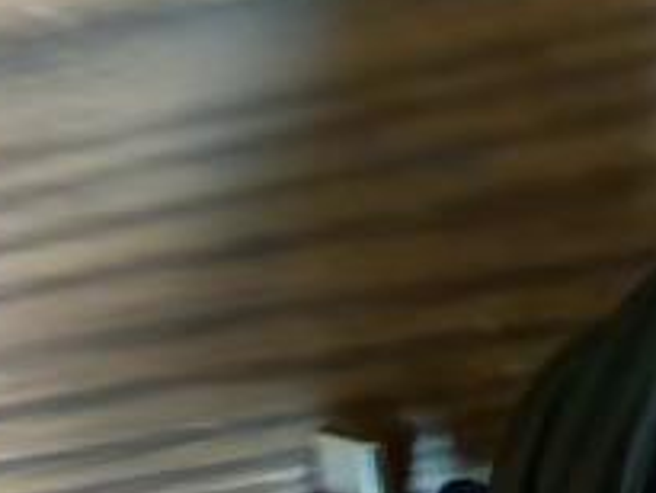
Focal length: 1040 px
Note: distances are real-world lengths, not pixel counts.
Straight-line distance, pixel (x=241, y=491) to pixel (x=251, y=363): 15 millimetres.
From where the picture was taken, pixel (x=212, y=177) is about 103 millimetres away.
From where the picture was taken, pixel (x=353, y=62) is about 97 millimetres away.
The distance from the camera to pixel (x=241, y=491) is 114 millimetres.
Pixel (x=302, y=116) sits 100 millimetres from the camera.
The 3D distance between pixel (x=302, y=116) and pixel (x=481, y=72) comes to 17 millimetres.
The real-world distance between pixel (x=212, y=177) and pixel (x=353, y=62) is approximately 18 millimetres.
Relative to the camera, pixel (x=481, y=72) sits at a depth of 95 millimetres.
